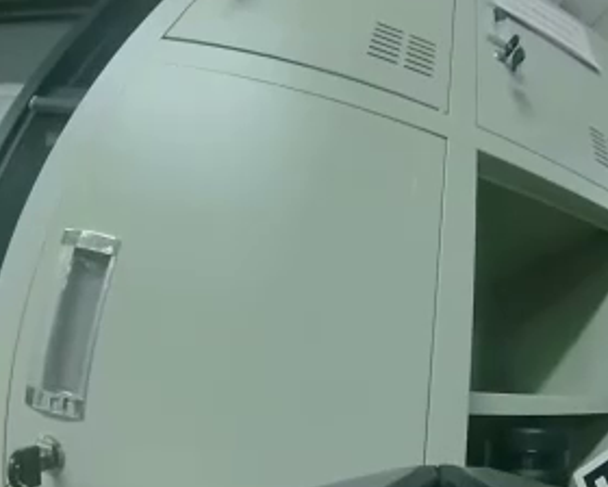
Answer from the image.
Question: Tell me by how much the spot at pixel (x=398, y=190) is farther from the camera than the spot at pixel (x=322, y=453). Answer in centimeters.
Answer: 7.2cm

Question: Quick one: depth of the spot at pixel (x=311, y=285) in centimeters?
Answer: 21.3cm

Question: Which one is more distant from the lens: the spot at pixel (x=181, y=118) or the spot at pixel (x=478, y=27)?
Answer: The spot at pixel (x=478, y=27)

